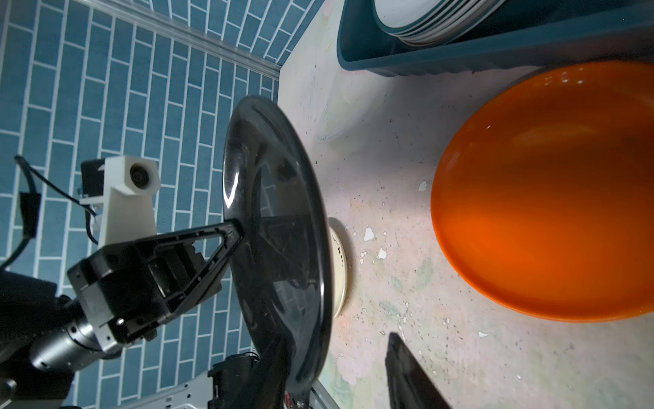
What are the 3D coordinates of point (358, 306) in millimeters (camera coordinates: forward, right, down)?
(329, 37, 124)

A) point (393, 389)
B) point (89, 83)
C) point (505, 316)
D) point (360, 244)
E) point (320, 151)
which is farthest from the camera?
point (89, 83)

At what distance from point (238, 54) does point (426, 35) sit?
702 millimetres

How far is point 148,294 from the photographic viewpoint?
0.539 ft

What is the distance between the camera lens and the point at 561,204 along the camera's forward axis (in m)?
0.152

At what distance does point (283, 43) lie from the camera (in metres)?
0.678

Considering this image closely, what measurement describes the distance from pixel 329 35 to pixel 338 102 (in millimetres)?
156

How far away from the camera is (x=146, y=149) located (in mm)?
618

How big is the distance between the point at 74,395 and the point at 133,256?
0.720 metres

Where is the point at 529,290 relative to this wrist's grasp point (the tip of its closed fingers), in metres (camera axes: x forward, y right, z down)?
(0.063, 0.136, -0.002)

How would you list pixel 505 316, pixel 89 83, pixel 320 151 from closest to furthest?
pixel 505 316
pixel 320 151
pixel 89 83

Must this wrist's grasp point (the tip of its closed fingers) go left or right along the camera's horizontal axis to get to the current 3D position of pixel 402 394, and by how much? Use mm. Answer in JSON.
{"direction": "right", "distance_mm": 23}

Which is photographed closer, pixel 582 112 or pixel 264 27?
pixel 582 112

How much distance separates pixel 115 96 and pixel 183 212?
31.1 centimetres

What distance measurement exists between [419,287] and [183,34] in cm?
84.6

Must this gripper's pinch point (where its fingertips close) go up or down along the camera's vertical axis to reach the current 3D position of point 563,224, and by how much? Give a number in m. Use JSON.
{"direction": "up", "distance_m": 0.044}

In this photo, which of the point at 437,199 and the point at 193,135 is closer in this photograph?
the point at 437,199

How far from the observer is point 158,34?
0.629 meters

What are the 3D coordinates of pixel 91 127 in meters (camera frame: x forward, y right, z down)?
(0.562, -0.588, -0.198)

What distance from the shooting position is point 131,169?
18.6cm

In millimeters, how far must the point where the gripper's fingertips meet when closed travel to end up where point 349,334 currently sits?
274

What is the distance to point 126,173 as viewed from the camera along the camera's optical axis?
18.0 centimetres

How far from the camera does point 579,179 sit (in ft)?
0.478

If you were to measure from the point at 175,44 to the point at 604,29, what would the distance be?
0.869 meters

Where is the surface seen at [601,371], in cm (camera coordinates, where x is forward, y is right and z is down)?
(13.6, 16.0, 8.7)

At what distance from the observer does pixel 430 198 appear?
0.243 metres
